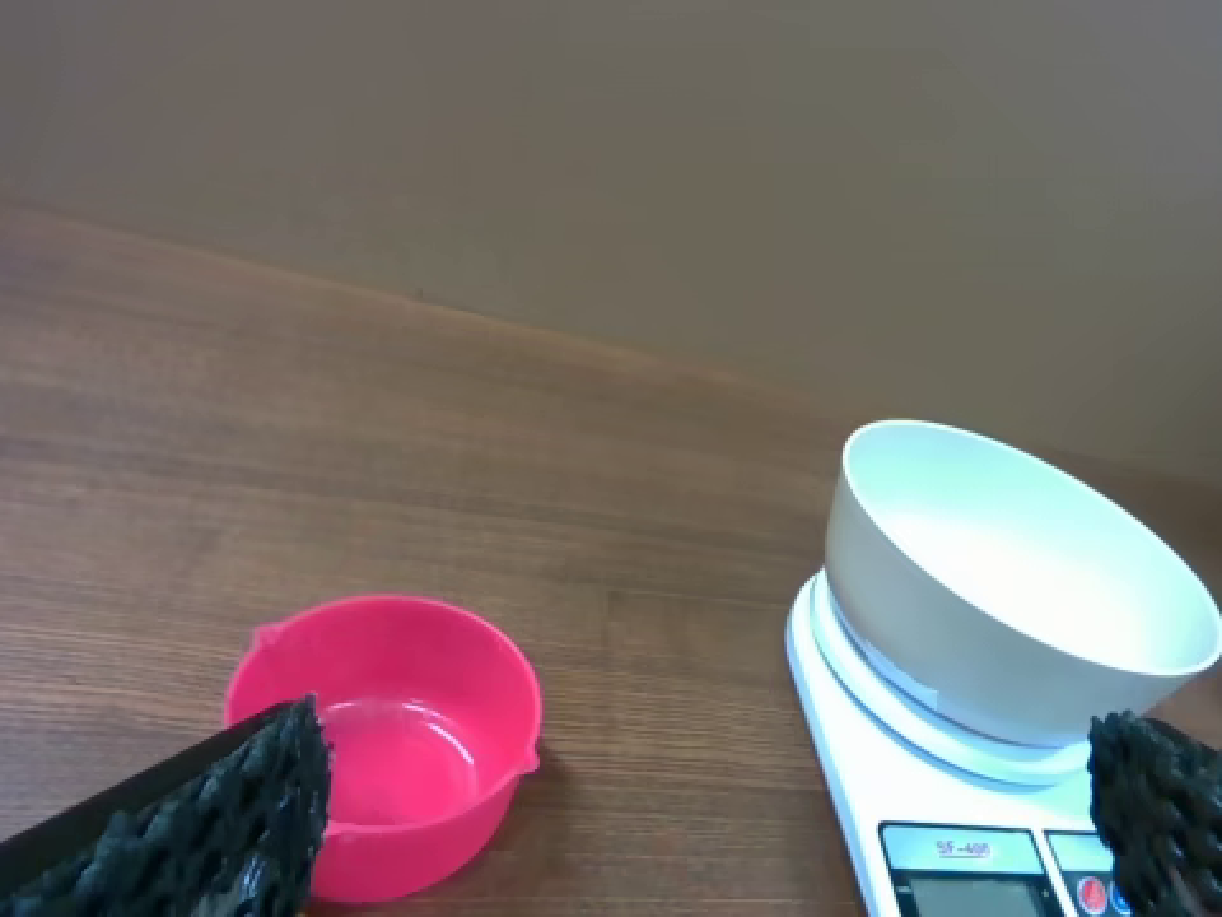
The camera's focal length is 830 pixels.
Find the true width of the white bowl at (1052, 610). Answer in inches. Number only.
5.3
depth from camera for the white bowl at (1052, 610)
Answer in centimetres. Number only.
41.0
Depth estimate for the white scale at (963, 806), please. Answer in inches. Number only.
12.3
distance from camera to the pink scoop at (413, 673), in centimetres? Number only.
28.3
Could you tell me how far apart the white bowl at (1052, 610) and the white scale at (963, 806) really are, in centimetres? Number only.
13.4
